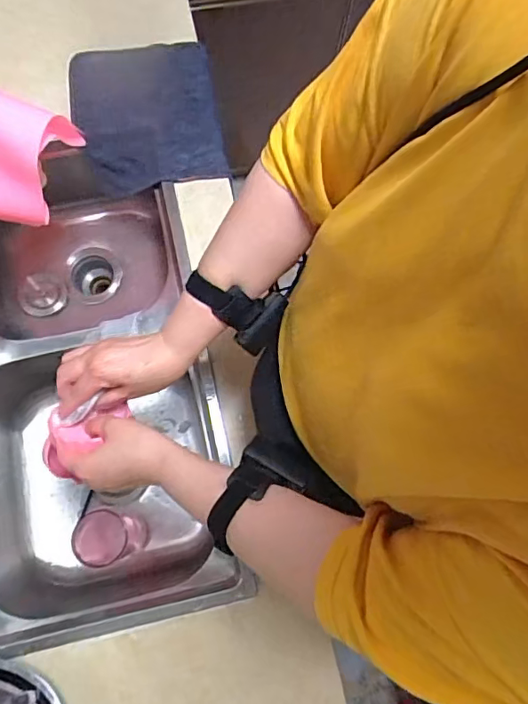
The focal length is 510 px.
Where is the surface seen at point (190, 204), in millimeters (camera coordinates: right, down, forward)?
(-113, -228, 789)

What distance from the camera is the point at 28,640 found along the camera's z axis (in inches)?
25.64

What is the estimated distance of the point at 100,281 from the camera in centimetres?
100.9

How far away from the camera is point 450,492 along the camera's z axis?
0.282 meters

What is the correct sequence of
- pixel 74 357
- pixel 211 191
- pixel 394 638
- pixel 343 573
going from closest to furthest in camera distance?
pixel 394 638, pixel 343 573, pixel 74 357, pixel 211 191

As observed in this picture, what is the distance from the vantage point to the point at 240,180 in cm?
156.9

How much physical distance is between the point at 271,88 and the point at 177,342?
45.87 inches

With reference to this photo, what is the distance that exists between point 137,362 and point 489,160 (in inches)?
14.24

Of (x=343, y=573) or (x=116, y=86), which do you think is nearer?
(x=343, y=573)

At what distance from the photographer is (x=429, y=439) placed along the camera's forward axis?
302 mm

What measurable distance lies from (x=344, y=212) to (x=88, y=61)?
2.267 ft

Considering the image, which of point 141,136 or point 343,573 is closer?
point 343,573

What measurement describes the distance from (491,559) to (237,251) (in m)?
0.323

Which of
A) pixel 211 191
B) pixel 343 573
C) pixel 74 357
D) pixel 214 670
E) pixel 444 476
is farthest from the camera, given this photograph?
pixel 211 191

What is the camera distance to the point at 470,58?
261 mm

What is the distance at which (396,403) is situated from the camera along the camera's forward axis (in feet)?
1.119

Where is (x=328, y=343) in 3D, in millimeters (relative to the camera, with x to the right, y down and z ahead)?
(54, -7, 424)

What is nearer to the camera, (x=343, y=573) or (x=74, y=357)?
(x=343, y=573)

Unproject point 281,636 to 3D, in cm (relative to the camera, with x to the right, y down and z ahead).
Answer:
(2.2, 36.3, 65.2)

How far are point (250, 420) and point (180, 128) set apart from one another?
1.600 feet

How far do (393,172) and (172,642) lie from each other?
624mm

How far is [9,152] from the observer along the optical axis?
593mm

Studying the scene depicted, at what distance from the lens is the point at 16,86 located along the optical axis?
0.851 metres
